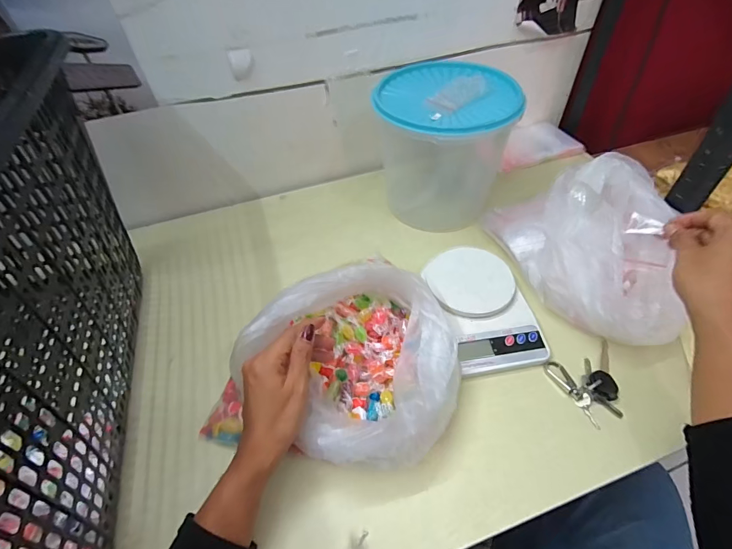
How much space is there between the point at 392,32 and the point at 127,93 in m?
0.41

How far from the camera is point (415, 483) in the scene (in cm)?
38.2

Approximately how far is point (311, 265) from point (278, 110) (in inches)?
10.67

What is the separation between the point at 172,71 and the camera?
1.751 ft

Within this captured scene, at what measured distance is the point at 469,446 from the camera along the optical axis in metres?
0.40

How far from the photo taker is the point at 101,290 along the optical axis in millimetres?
397

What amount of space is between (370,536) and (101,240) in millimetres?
418

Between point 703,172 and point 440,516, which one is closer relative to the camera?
point 440,516

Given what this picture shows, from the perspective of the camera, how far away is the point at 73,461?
0.30m

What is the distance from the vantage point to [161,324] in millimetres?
531

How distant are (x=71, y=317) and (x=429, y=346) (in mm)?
340

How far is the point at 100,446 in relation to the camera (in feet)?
1.15

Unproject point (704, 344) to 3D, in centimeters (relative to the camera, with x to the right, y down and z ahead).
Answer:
(32.4, 6.7, 36.1)

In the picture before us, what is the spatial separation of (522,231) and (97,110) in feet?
2.09

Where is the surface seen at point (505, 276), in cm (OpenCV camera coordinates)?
(18.7, 0.3, 50.3)

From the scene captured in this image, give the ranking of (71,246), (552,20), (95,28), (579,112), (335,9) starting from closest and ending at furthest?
(71,246) → (95,28) → (335,9) → (552,20) → (579,112)

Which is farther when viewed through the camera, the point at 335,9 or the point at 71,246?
the point at 335,9

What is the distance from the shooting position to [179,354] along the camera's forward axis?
49.9 cm

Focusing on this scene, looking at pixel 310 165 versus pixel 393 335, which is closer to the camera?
pixel 393 335

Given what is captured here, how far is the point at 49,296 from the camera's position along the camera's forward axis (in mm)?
300

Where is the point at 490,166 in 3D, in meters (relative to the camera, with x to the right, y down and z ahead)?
(0.195, -0.169, 0.590)

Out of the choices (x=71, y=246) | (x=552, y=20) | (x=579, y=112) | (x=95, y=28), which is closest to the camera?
(x=71, y=246)

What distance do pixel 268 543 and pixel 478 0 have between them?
76.9cm
